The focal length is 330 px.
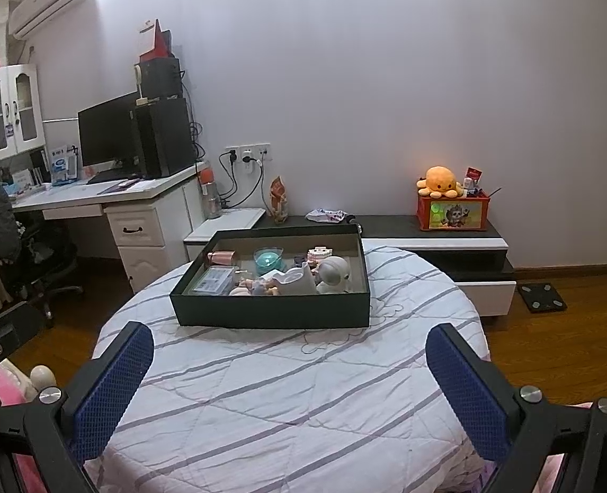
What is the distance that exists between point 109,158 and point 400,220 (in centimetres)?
164.8

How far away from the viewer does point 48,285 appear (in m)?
1.64

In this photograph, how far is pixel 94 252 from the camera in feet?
7.20

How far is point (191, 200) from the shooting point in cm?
154.1

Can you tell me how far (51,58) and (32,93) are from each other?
322mm

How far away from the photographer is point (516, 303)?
1.43 metres

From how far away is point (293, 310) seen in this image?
422 mm

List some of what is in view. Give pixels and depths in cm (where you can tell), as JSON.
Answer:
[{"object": "flat clear box", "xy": [214, 280]}, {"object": "teal bowl", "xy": [268, 261], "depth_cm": 55.7}]

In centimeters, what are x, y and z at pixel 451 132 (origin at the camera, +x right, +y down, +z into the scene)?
(72.2, -54.3, 140.2)

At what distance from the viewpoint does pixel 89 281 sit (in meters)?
1.97

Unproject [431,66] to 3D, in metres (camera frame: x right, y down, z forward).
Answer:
(0.613, -0.836, 1.283)

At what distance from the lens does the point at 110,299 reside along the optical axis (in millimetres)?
1779

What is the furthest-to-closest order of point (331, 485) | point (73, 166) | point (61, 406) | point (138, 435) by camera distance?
point (73, 166)
point (138, 435)
point (331, 485)
point (61, 406)

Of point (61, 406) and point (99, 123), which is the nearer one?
point (61, 406)

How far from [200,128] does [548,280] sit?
2.18m

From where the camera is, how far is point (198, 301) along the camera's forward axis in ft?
1.41

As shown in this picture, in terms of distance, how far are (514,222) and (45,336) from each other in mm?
2722

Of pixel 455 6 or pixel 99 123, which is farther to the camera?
pixel 99 123
